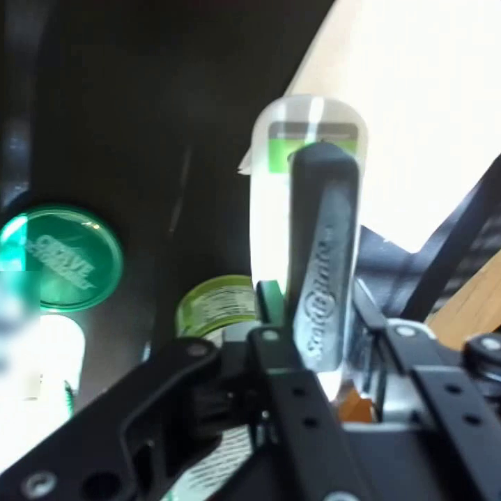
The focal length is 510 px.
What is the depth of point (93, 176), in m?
0.339
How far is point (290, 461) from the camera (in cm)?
7.7
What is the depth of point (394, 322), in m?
0.133
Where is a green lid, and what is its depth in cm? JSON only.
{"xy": [56, 241], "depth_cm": 35.3}
